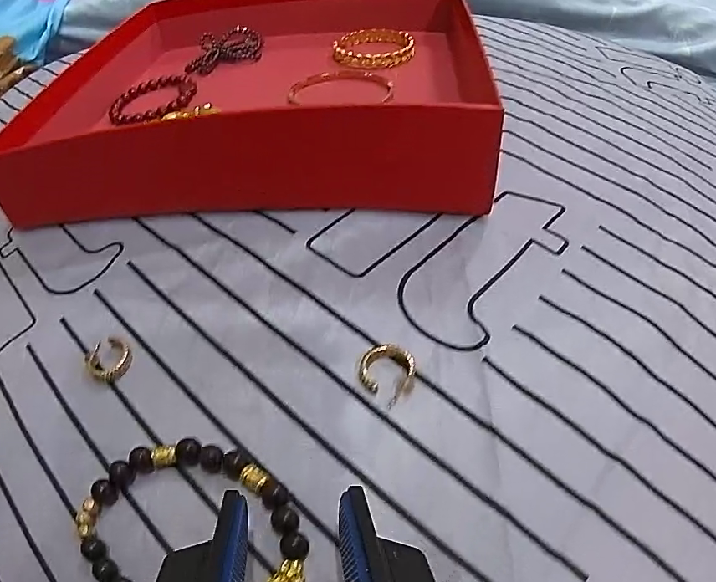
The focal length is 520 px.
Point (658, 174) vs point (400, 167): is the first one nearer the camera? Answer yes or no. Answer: no
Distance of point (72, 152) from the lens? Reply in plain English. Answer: Looking through the camera, point (72, 152) is about 196mm away.
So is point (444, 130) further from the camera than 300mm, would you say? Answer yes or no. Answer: no
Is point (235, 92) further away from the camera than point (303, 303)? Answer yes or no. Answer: yes
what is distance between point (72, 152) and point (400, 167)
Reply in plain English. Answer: The vector from point (72, 152) to point (400, 167) has a length of 138mm.
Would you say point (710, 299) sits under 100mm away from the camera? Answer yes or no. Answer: no
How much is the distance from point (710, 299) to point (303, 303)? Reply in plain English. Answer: The actual distance between point (710, 299) and point (303, 303) is close to 166mm.
